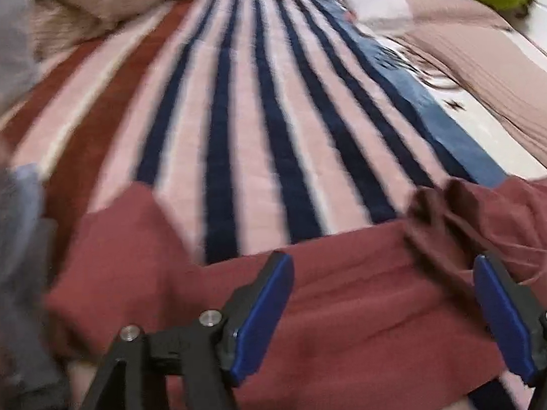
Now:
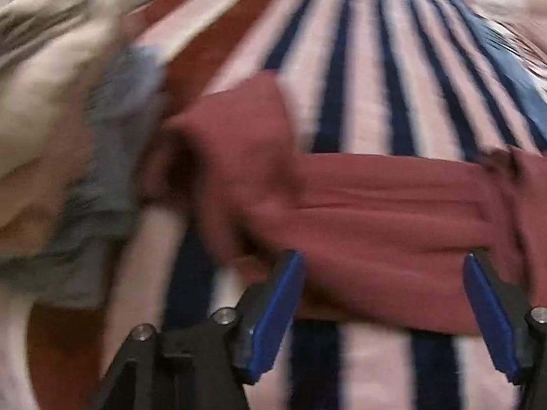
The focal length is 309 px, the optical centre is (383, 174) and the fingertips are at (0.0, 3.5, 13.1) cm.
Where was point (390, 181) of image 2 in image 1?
[297, 278]
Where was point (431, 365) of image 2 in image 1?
out of view
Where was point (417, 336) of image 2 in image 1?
out of view
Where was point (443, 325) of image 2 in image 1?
out of view
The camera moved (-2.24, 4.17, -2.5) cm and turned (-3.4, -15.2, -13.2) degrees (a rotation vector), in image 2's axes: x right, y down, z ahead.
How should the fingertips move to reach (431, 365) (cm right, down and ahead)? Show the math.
Same point in image 1: out of view, so can't triangulate
Depth ≈ 15.1 cm
Right of the camera ≈ 2.8 cm
Down from the camera ≈ 10.9 cm
Offset = (right, down, depth) − fingertips = (2.8, 10.9, 15.1) − (0.0, 3.5, 13.1) = (2.8, 7.4, 2.0) cm
Between the fingers? no
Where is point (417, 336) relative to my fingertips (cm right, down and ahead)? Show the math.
Same point in image 1: out of view, so can't triangulate
Depth ≈ 16.2 cm
Right of the camera ≈ 2.0 cm
Down from the camera ≈ 9.4 cm
Offset = (right, down, depth) − fingertips = (2.0, 9.4, 16.2) − (0.0, 3.5, 13.1) = (2.0, 5.9, 3.1) cm
Between the fingers? no
